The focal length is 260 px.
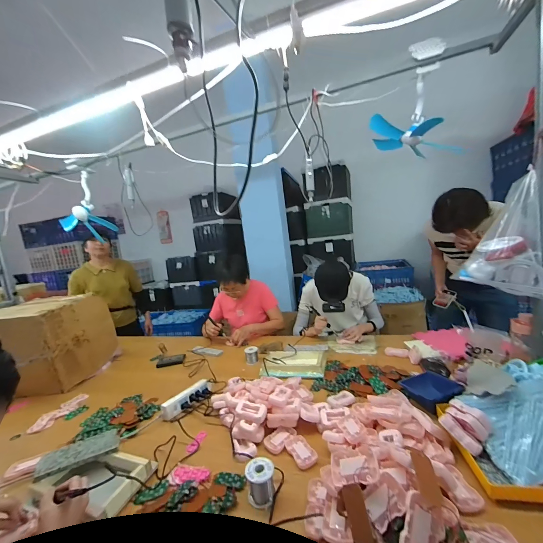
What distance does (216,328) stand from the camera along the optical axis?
55.21 inches

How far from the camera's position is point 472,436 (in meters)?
0.59

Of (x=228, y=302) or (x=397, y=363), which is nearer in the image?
(x=397, y=363)

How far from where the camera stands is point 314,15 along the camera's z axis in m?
0.67

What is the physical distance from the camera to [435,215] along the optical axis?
4.336 ft

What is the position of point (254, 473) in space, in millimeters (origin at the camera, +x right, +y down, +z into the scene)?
(-35, 430, 551)

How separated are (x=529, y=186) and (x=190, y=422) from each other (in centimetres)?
118.7

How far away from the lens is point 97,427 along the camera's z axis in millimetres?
813

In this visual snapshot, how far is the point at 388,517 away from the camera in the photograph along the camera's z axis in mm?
420

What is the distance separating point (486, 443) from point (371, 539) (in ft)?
1.19

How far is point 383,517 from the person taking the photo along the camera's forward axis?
421 mm

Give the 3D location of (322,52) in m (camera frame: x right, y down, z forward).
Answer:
(0.184, -0.789, 0.933)

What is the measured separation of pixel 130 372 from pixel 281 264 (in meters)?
1.84

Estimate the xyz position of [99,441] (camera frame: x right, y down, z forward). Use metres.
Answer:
(-0.463, 0.459, 0.698)

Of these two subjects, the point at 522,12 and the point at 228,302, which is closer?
the point at 522,12

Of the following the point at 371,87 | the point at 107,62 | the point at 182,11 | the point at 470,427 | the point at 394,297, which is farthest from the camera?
the point at 394,297

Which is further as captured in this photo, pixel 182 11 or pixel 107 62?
pixel 107 62

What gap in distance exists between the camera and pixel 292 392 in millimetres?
826

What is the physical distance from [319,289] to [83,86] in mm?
1517

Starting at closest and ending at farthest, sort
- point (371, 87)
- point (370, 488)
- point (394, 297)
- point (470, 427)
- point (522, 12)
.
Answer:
point (370, 488) → point (470, 427) → point (522, 12) → point (371, 87) → point (394, 297)

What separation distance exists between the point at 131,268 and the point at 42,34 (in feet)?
4.12

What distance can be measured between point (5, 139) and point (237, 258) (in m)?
1.02

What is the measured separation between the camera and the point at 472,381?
2.366ft
